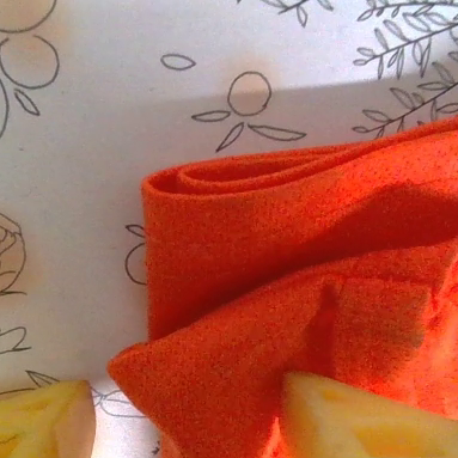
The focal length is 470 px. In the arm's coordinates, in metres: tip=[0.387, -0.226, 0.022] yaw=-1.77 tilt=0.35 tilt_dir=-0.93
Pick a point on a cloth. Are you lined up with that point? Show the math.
Cloth: pixel (383, 266)
Where the gripper would land: (185, 398)
Offset right in the image ~ 0.034 m
Offset up in the image ~ 0.028 m
Image right, in the arm's axes = (cos(yaw), sin(yaw)) = (cos(-1.77), sin(-1.77)) = (-0.198, -0.980)
Image up, in the arm's axes = (-sin(yaw), cos(yaw)) = (0.980, -0.198)
Move = offset right * image right + offset up * image up = 0.034 * (-0.198, -0.980) + 0.028 * (0.980, -0.198) = (0.021, -0.039) m
Goal = tip + move = (0.387, -0.226) + (0.021, -0.039) = (0.408, -0.265) m
Distance to move = sqrt(0.021**2 + (-0.039)**2) = 0.044 m
Lined up (within 0.02 m)? 0.044 >= 0.02, so no
